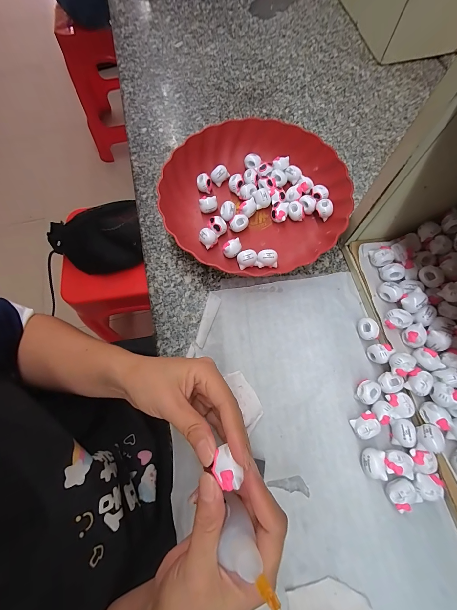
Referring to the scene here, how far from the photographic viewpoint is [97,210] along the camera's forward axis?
0.567 metres

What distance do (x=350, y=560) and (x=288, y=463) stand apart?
9.3 centimetres

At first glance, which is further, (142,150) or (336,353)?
(142,150)

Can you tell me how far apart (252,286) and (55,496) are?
273 millimetres

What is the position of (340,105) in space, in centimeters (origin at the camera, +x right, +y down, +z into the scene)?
(19.8, -35.4, 45.5)

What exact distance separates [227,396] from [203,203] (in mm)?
269

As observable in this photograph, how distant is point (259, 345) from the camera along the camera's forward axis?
0.997ft

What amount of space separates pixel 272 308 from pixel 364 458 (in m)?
0.180

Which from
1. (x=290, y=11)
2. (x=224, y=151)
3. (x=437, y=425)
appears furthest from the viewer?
(x=290, y=11)

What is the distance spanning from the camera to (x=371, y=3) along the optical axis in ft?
2.005

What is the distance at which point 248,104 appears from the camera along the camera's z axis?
1.511 feet

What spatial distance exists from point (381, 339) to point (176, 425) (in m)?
0.246

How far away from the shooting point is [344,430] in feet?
0.891

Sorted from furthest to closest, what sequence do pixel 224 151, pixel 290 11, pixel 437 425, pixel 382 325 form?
pixel 290 11 > pixel 224 151 > pixel 382 325 > pixel 437 425

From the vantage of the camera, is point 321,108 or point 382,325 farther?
point 321,108

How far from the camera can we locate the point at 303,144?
0.372 meters

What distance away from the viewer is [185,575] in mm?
151

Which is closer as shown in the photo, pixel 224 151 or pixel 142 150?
pixel 224 151

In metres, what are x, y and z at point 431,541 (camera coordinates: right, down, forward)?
(0.189, 0.219, 0.239)

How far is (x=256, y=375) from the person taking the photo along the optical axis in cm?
29.0

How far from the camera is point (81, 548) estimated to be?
8.30 inches

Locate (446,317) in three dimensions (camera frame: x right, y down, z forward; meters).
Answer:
(0.239, 0.014, 0.281)

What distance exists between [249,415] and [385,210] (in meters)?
0.261
